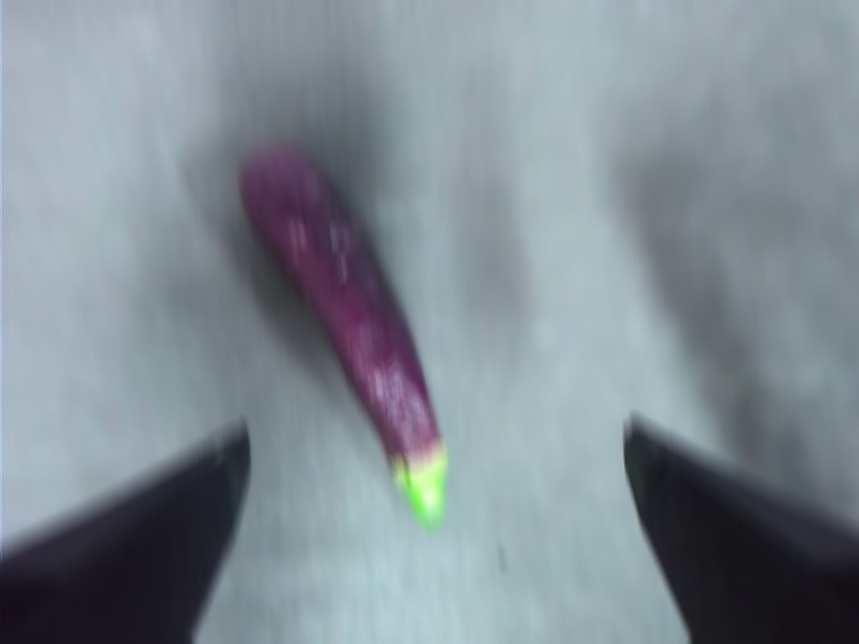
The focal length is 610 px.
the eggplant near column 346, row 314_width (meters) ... 0.03
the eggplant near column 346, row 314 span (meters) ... 0.16
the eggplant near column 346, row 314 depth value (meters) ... 0.25
